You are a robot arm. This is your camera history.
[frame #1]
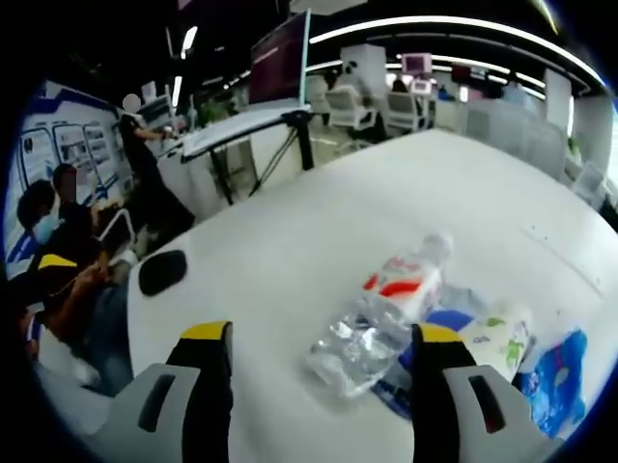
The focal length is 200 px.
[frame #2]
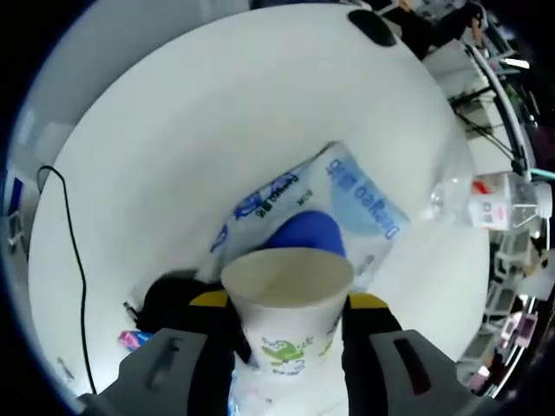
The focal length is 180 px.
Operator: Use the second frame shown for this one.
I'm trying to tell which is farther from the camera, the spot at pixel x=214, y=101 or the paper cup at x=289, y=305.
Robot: The spot at pixel x=214, y=101, I'd say.
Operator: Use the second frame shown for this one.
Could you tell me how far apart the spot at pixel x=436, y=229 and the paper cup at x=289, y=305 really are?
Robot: approx 23.8 centimetres
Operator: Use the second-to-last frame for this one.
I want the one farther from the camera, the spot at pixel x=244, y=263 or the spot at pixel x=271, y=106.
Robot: The spot at pixel x=271, y=106, by depth.
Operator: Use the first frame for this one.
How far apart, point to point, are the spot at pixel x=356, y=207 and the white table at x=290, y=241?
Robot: Looks like 12.2 centimetres.
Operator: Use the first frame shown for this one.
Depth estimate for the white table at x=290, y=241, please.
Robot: The depth is 27.7 centimetres.
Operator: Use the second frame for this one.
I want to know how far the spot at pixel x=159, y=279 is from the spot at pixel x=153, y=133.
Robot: My estimate is 13.0 centimetres.
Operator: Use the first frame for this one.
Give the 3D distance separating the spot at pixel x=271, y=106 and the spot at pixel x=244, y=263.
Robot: Straight line: 39.7 centimetres.
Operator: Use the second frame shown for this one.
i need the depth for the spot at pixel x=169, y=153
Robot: It's roughly 12.7 centimetres from the lens.
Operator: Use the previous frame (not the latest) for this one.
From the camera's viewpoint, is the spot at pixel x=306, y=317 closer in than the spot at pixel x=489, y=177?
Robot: Yes.
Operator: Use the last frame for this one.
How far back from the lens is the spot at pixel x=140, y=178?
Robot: 12.2 centimetres.
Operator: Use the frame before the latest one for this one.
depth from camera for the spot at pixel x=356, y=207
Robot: Roughly 32.2 centimetres from the viewpoint.
